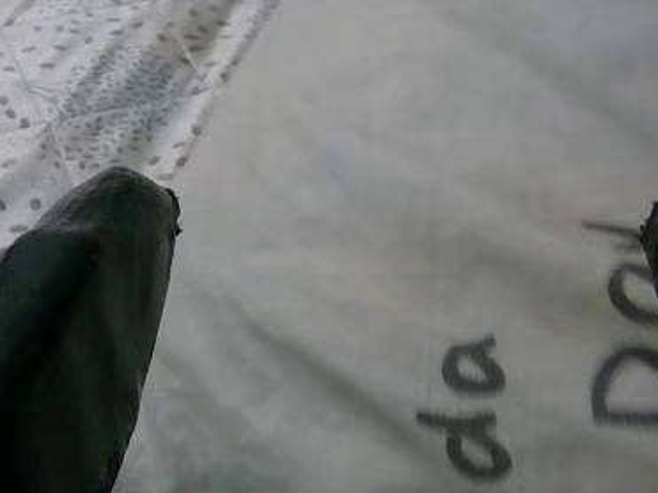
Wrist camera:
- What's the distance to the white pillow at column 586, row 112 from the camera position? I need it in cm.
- About 19.9 cm.
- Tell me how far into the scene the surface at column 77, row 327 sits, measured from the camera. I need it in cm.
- I'd say 7.0 cm.
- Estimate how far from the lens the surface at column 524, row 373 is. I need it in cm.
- Looks like 17.6 cm.
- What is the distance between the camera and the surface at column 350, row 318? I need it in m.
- It's about 0.200 m away.
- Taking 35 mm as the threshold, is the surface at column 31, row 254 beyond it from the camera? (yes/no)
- Yes.
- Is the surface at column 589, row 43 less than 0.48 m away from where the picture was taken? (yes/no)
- Yes.
